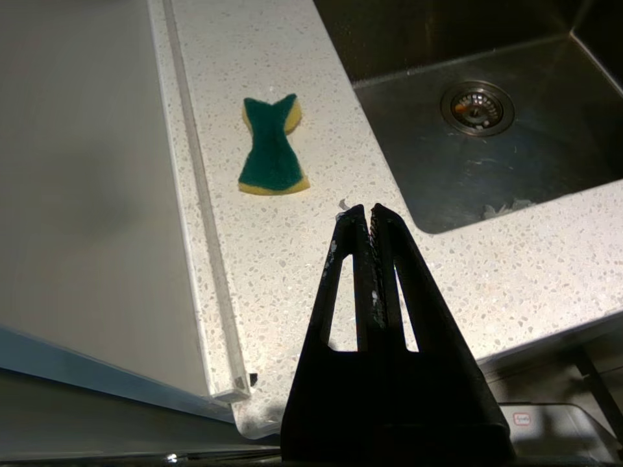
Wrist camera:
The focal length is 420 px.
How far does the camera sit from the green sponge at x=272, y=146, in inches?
Roughly 15.0 inches
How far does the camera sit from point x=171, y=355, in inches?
Roughly 9.4 inches
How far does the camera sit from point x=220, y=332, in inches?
Roughly 11.6 inches
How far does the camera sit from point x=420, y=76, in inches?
Roughly 27.6 inches
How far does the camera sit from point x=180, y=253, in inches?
Roughly 11.6 inches
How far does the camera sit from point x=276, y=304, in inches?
Roughly 12.6 inches
